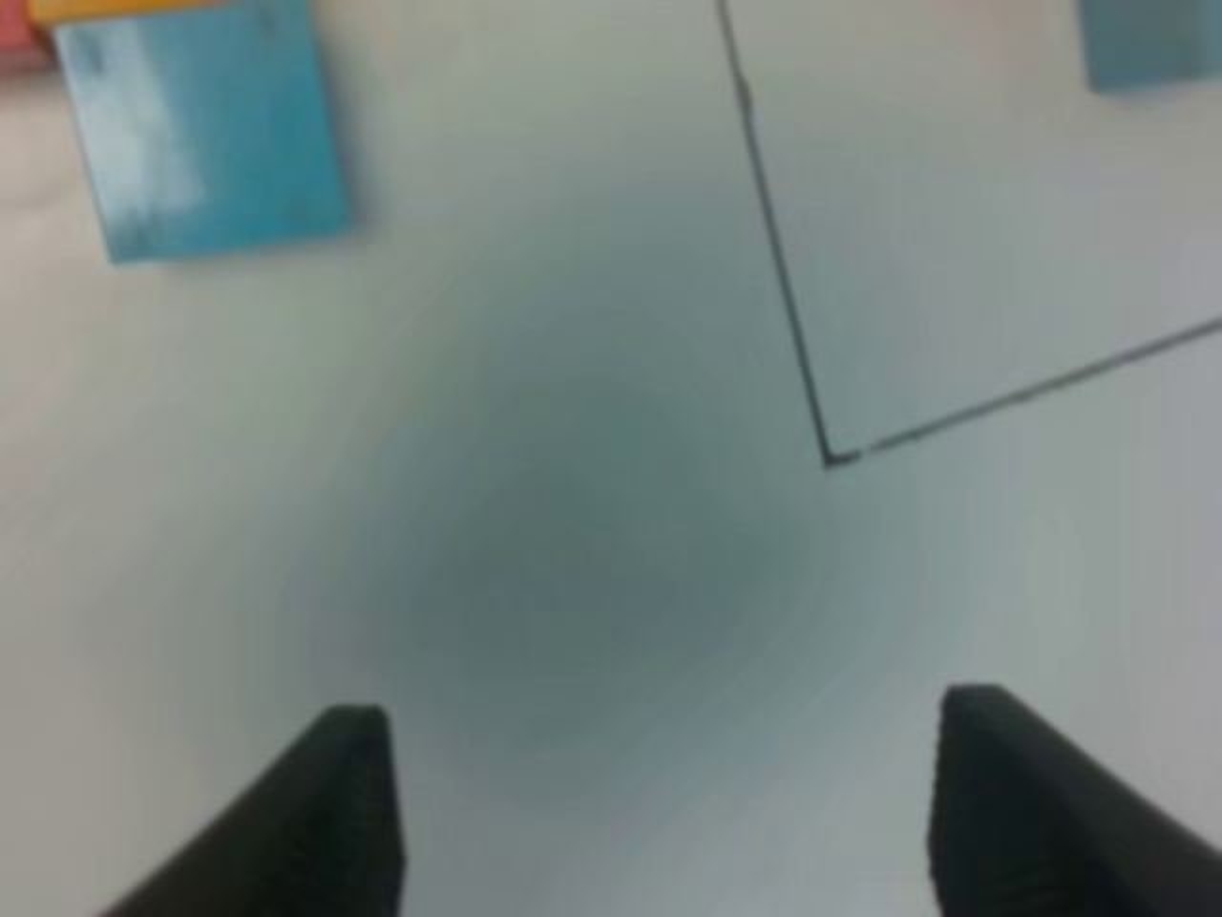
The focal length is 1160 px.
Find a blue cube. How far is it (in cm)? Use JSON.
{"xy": [201, 125], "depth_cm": 20.0}
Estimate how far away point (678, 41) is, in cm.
25.4
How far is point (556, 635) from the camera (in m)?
0.283
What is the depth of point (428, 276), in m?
0.251
